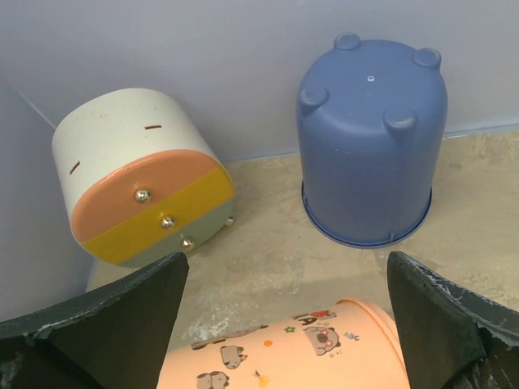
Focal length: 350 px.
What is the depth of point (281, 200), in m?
0.690
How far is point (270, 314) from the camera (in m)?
0.581
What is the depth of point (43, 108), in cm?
61.1
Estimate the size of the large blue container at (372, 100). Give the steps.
True span ≈ 32.9 cm
Edge pixels: (346, 244), (384, 40)
Span in the image = √((384 − 346)² + (244 − 40)²) = 208 px
